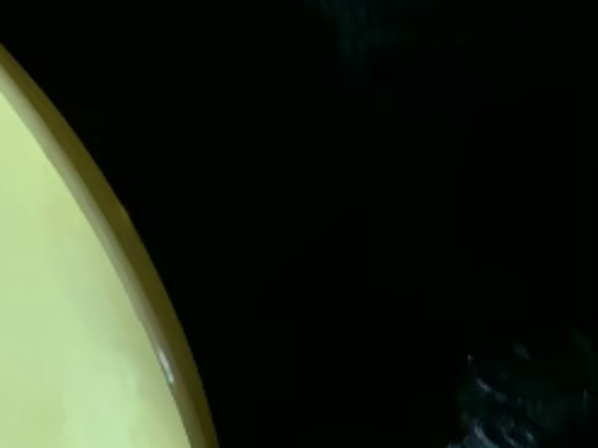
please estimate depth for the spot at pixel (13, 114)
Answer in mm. About 101 millimetres.
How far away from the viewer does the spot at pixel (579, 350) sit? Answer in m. About 0.108 metres.
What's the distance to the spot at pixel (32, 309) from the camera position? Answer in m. About 0.106 metres.
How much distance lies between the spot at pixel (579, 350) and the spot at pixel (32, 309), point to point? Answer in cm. About 7.5 centimetres.
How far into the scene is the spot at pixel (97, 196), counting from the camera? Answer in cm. About 10.5 centimetres.
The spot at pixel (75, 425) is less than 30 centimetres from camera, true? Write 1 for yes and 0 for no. 1
